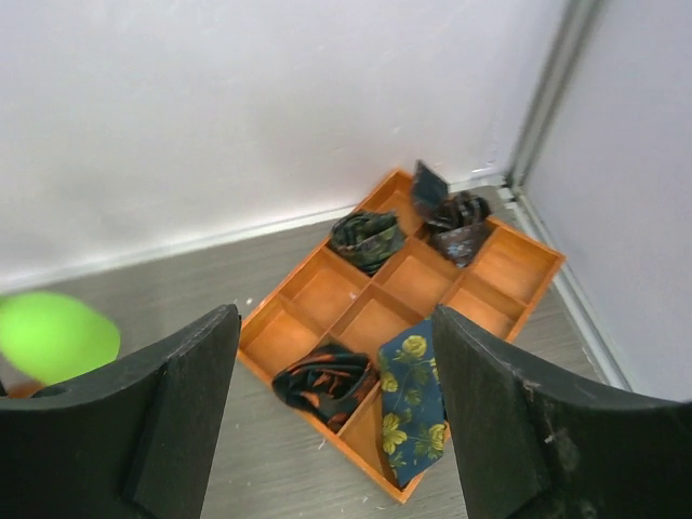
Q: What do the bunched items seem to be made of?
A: They seem to be made of fabric.
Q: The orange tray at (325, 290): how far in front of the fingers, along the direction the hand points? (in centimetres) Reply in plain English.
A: Looking down the gripper's axis, the fingertips are behind the orange tray at (325, 290) by 25.8 cm.
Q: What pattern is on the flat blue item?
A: It has a pattern of yellow flowers with green leaves.
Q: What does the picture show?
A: Between two dark gripper fingers, an orange divided tray holding several folded or bunched patterned cloths sits on a grey surface beside pale walls, with a bright green object at the left.
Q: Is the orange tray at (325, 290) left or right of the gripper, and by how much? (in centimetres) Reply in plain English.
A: The side offset from the fingertips to the orange tray at (325, 290) works out to 1.7 cm to the left.
